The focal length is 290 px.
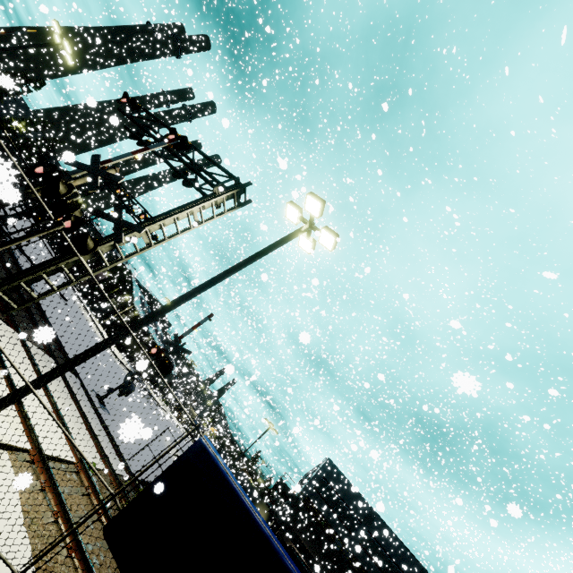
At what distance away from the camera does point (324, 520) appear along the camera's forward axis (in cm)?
3788

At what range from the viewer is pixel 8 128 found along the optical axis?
245 feet

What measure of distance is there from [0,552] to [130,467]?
9723mm

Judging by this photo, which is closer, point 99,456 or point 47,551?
point 47,551

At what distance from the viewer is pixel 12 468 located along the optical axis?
5.84m

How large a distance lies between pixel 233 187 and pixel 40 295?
6.80 m

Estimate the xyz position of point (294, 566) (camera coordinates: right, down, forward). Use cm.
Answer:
(12, 442, 453)

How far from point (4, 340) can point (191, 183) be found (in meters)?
8.08

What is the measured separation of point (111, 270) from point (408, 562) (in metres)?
60.1

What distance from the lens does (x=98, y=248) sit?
8.05 m

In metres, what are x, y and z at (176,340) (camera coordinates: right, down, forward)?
(-6.66, 3.29, 17.39)

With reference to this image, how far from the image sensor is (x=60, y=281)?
3522cm

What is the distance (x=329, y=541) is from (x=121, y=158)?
43870 mm

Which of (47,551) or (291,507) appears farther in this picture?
(291,507)

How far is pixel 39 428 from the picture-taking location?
750 centimetres

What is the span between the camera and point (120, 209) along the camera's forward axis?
885 cm

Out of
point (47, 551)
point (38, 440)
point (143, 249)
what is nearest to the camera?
point (47, 551)

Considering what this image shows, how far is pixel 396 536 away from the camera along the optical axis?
3753 centimetres

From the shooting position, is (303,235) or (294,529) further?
(294,529)

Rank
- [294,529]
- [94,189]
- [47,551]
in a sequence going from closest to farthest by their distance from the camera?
[47,551] < [94,189] < [294,529]

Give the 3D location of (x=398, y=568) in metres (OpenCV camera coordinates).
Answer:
(13.98, 35.15, 35.66)

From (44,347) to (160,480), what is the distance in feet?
36.3

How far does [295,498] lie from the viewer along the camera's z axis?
36.5m
